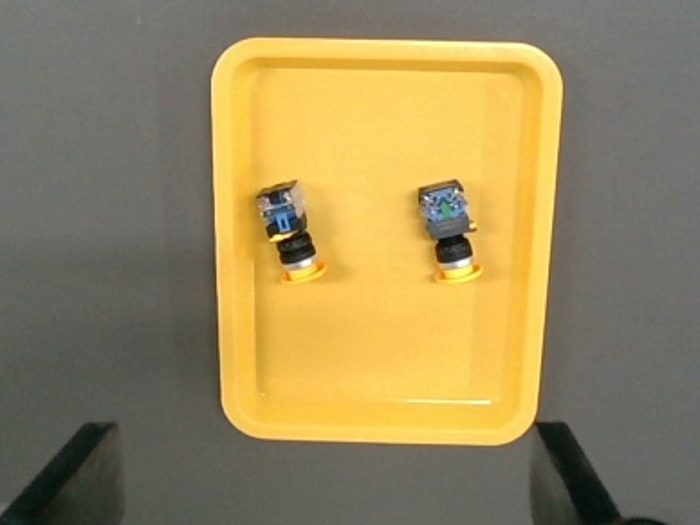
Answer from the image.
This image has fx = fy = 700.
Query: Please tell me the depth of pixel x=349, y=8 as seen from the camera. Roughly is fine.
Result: 52 cm
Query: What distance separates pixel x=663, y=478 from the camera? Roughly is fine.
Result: 63 cm
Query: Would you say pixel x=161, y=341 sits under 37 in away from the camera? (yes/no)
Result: Yes
